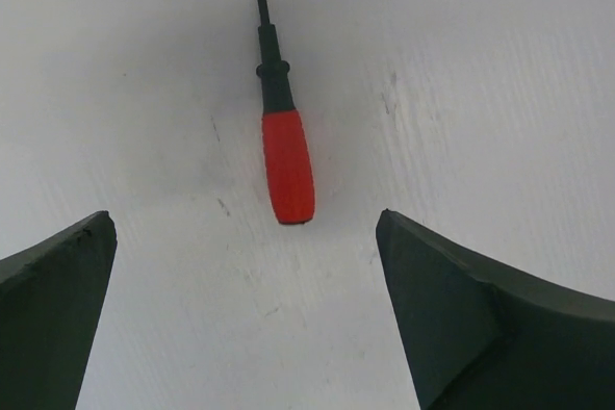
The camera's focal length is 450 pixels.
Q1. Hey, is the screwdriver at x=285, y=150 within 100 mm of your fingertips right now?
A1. Yes

